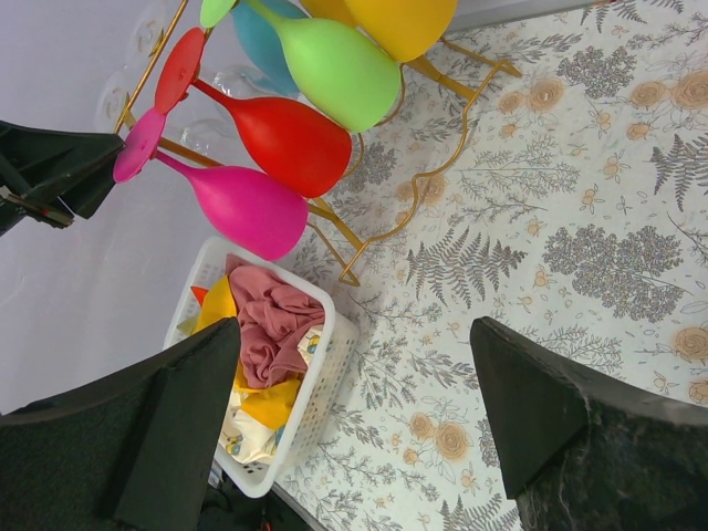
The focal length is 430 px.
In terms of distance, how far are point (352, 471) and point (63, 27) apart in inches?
28.73

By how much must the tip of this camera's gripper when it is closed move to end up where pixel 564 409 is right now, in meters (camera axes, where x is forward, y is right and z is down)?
(-0.067, 0.040, 0.008)

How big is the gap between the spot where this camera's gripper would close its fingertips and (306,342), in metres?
0.377

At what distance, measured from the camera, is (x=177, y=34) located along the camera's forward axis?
0.402 metres

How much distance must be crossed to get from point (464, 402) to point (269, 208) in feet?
0.972

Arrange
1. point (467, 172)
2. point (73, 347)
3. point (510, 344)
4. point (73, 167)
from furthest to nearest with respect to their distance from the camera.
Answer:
1. point (73, 347)
2. point (467, 172)
3. point (73, 167)
4. point (510, 344)

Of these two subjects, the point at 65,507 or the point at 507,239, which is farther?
the point at 507,239

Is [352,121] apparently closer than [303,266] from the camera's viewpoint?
Yes

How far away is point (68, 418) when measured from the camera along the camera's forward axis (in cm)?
6.5

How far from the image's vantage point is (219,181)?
403 mm

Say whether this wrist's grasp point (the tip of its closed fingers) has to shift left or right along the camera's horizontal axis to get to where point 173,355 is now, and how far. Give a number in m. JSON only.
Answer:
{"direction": "left", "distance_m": 0.045}

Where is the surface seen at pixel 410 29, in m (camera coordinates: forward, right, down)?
(0.381, 0.047, -0.214)

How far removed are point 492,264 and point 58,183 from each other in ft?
1.411

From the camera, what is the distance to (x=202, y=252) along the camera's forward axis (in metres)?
0.721

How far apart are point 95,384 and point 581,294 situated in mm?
439

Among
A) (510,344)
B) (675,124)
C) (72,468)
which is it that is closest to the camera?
(72,468)

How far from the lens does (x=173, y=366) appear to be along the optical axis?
3.88 inches

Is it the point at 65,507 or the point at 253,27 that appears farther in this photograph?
the point at 253,27

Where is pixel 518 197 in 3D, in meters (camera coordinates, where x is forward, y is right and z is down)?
(0.496, 0.184, -0.084)

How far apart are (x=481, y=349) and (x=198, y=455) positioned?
88 millimetres

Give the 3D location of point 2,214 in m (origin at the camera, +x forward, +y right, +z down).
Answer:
(0.344, -0.285, -0.045)

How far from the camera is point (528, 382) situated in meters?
0.100

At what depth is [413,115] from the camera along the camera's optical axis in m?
0.631

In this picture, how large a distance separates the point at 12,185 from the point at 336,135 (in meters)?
0.272

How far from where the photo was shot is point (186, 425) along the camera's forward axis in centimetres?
10.3

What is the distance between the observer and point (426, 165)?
23.33 inches

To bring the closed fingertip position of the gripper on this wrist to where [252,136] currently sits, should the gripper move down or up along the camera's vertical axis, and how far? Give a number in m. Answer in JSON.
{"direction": "up", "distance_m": 0.141}
